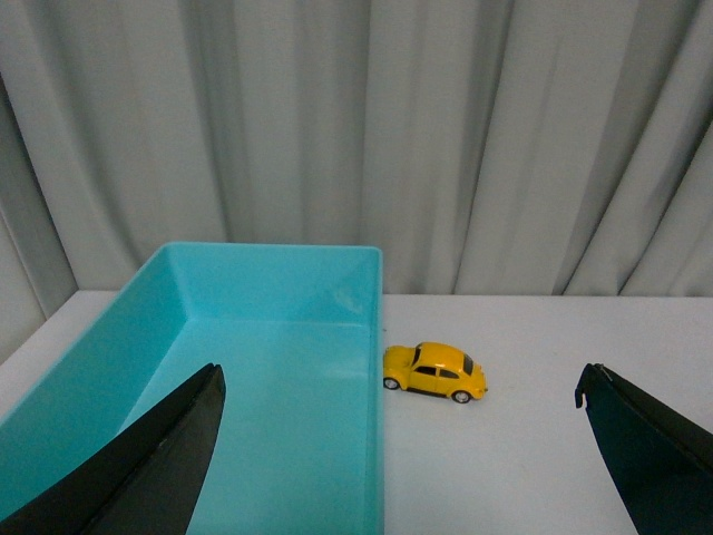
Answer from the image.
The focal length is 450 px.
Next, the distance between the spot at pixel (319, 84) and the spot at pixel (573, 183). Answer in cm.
roughly 29.5 cm
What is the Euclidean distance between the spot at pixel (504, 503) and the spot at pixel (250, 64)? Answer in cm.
roughly 44.9 cm
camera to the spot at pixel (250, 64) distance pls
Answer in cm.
roughly 42.8 cm
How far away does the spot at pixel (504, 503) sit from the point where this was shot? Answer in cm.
roughly 34.6 cm
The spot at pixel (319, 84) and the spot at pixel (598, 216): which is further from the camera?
the spot at pixel (598, 216)
